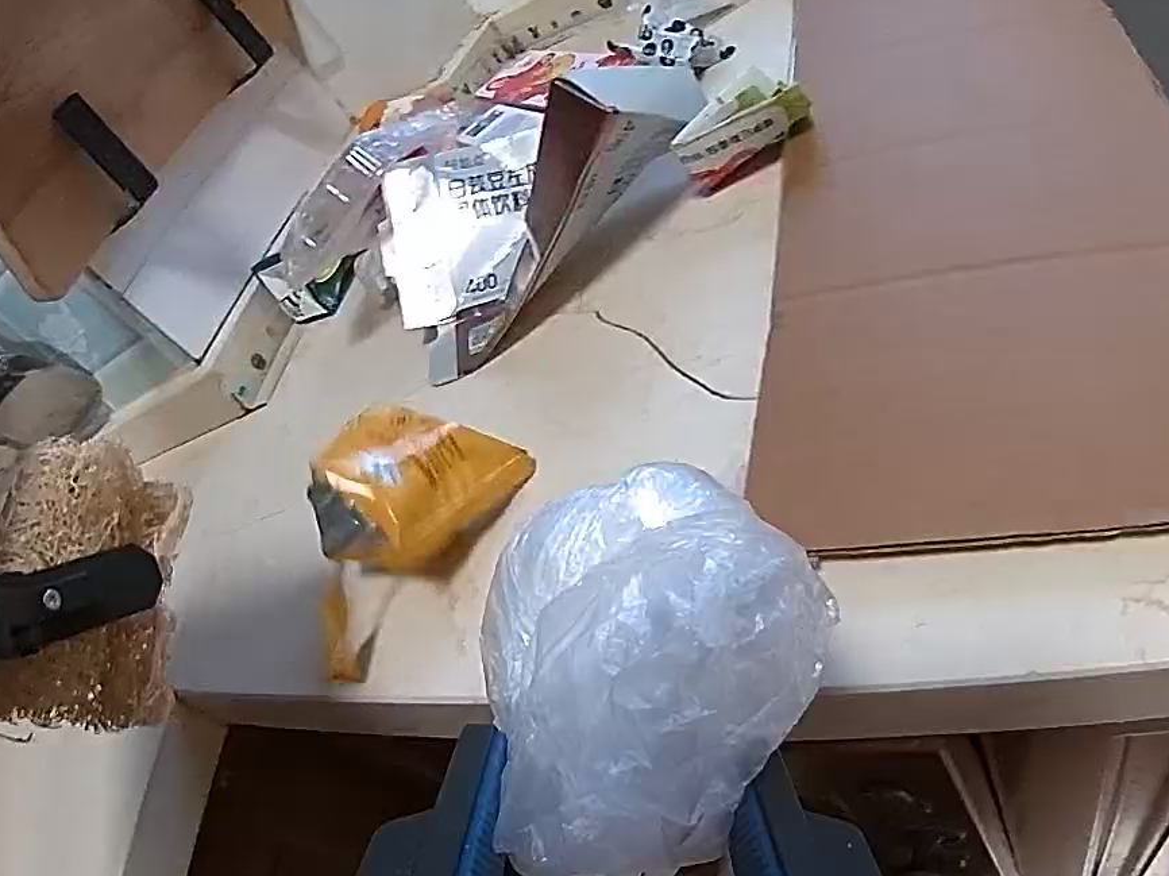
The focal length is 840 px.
Q: Suppose a fan blew on the yellow snack wrapper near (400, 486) from the side that faces away from the centre of the picture. Which way would it get pushed, left or right? Format: JSON
A: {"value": "right"}
Q: If the wrist turned the camera toward the yellow snack wrapper, would it be turning right or left? Format: JSON
A: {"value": "left"}
